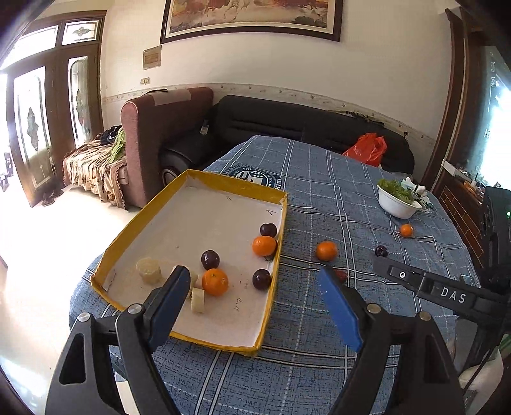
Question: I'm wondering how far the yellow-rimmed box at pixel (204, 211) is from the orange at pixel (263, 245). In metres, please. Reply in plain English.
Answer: Measured in 3D, the distance from the orange at pixel (263, 245) to the yellow-rimmed box at pixel (204, 211) is 0.145 metres.

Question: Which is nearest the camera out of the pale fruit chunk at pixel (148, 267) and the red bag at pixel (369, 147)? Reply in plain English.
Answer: In this photo, of the pale fruit chunk at pixel (148, 267) and the red bag at pixel (369, 147), the one closer to the camera is the pale fruit chunk.

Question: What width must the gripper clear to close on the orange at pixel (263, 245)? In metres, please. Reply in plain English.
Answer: The real-world width of the orange at pixel (263, 245) is close to 0.037 metres.

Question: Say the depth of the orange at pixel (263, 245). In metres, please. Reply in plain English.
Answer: The distance between the lens and the orange at pixel (263, 245) is 0.290 metres.

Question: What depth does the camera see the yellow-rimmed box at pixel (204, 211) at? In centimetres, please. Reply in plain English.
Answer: In this image, the depth of the yellow-rimmed box at pixel (204, 211) is roughly 37.0 centimetres.

